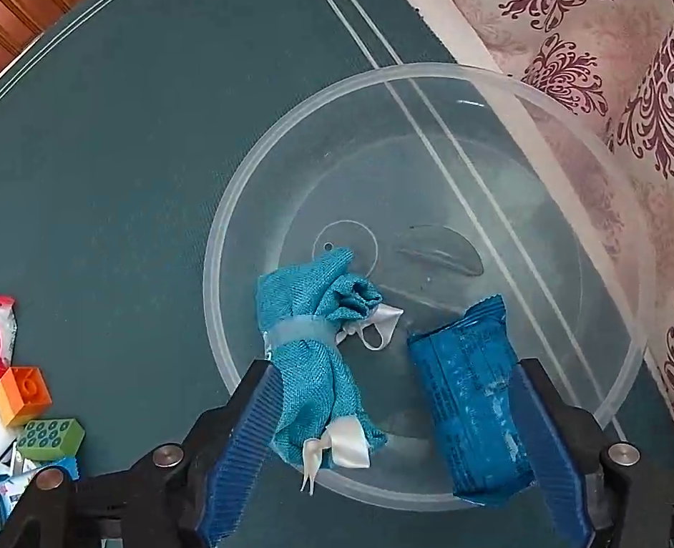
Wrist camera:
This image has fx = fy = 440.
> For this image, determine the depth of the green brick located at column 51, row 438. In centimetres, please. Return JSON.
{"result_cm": 24.6}
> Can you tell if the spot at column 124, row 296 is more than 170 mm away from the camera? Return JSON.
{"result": true}
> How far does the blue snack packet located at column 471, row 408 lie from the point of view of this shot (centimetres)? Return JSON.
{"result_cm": 17.6}
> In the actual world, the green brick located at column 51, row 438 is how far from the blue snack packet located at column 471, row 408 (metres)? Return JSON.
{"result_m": 0.275}
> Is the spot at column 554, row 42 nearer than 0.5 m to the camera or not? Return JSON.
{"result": true}
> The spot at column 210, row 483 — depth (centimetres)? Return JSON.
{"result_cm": 7.2}
